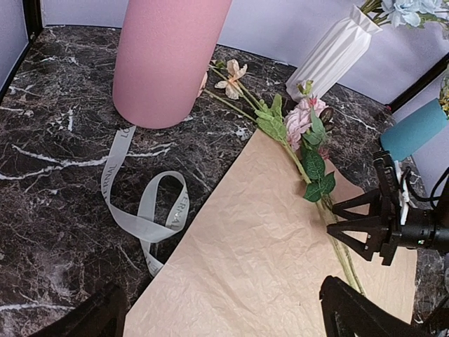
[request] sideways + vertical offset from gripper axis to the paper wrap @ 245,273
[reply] It's 1.2 inches right and 5.7 inches down.
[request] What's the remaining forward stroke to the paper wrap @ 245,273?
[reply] Roughly 5.6 inches.
